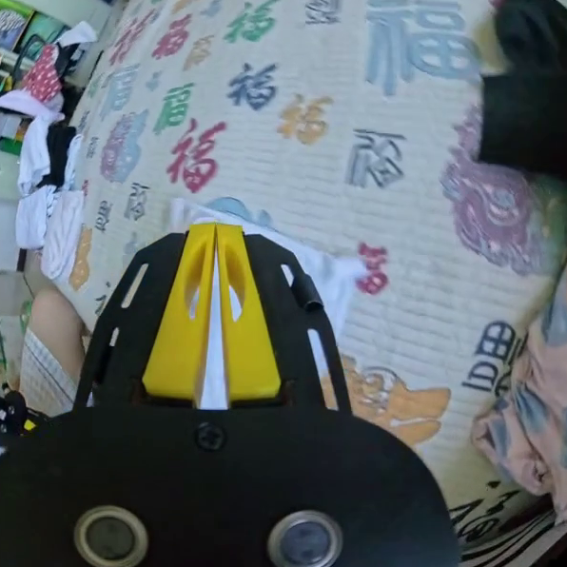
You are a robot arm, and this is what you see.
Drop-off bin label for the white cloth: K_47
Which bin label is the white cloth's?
K_47
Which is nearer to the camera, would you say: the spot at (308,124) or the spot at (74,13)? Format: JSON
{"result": "spot at (308,124)"}
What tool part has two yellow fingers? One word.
Gripper
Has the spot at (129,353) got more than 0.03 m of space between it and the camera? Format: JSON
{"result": true}
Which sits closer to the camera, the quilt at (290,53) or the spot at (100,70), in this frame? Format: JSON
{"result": "quilt at (290,53)"}
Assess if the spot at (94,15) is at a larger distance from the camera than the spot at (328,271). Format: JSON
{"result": true}
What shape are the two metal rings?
The two metal rings are circular.
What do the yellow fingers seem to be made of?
Hard plastic
